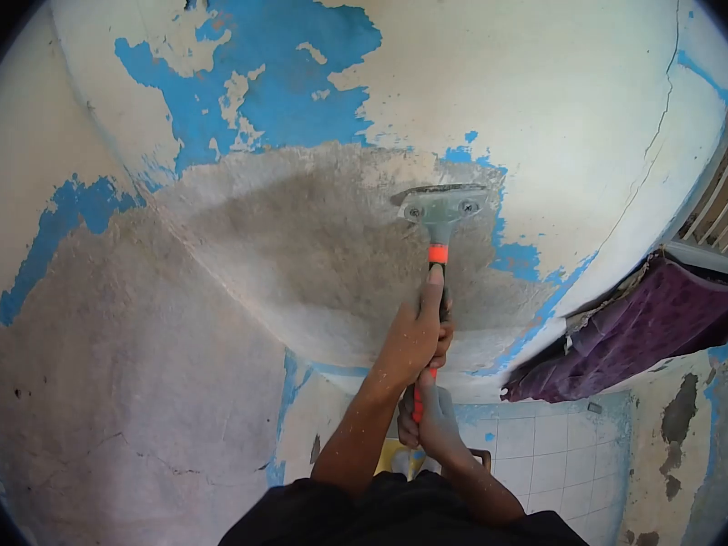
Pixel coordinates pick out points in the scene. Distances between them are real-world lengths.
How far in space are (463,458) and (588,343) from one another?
38.2 cm

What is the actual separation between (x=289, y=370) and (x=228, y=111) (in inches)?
37.29

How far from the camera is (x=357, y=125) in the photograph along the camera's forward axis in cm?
25.6

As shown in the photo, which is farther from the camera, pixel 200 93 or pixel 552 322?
pixel 552 322

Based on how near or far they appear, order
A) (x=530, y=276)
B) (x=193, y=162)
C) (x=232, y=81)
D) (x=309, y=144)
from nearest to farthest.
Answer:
(x=232, y=81) < (x=309, y=144) < (x=193, y=162) < (x=530, y=276)

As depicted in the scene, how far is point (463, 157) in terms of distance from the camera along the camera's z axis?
26.5 centimetres

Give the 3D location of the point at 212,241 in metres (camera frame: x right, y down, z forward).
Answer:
(-0.287, -0.062, 0.475)

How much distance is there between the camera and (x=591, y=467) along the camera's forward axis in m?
1.235

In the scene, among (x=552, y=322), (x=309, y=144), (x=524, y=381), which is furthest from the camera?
(x=524, y=381)

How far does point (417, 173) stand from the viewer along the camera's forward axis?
0.296 metres

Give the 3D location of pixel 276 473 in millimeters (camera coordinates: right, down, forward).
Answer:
(-338, 752, 820)

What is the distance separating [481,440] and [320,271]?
5.881 ft

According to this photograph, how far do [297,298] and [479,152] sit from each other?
0.495m

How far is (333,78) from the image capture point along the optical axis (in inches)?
8.34

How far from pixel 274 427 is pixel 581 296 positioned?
1.006 m

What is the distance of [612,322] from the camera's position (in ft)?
1.258

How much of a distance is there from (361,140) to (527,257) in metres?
0.298

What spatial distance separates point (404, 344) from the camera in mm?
269

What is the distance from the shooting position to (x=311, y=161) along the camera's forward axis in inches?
11.84

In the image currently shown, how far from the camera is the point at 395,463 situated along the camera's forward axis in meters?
1.198

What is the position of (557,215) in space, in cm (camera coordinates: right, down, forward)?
(25.3, -7.8, 29.8)

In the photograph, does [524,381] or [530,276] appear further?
[524,381]

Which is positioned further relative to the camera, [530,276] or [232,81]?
[530,276]
